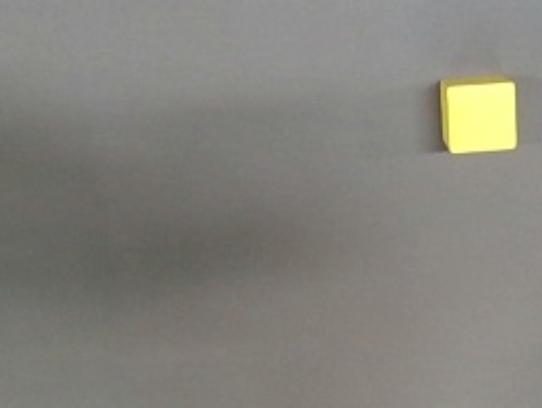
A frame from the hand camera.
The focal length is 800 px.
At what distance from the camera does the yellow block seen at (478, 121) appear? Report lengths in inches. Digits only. 22.9
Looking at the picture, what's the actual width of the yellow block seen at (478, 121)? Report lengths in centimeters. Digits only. 5.4
